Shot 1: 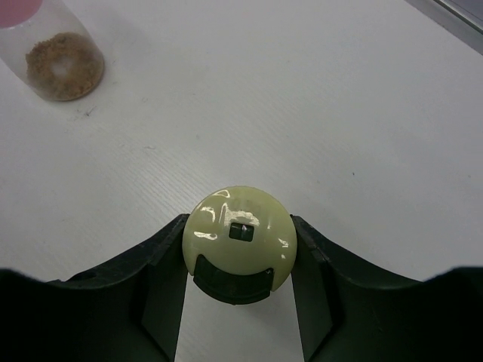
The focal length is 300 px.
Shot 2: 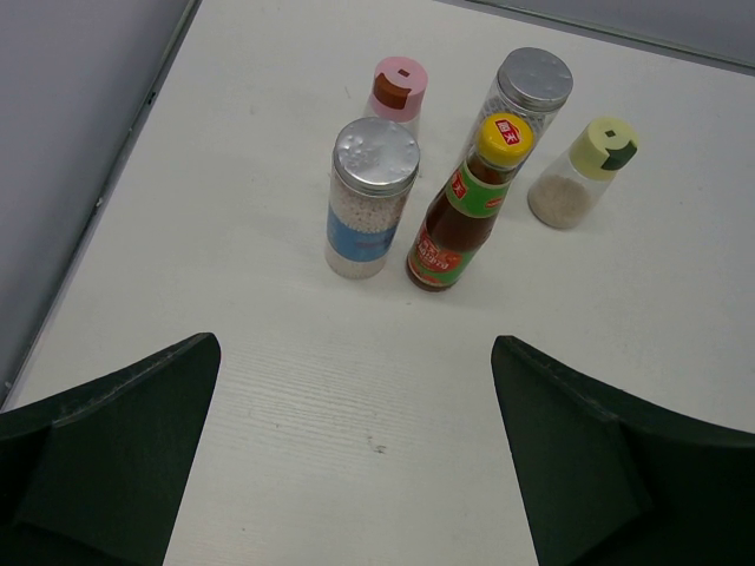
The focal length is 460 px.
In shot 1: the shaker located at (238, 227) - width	47 millimeters
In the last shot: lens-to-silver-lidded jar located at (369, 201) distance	305 millimeters
